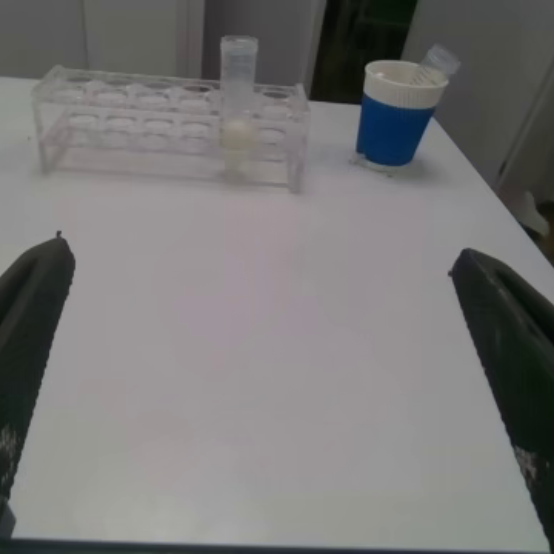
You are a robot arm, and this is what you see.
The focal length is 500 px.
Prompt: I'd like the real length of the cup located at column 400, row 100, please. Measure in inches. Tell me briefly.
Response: It's 4.1 inches long.

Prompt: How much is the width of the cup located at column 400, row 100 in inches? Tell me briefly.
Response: Around 2.5 inches, I'd say.

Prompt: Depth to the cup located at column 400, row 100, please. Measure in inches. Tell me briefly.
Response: Close to 17.8 inches.

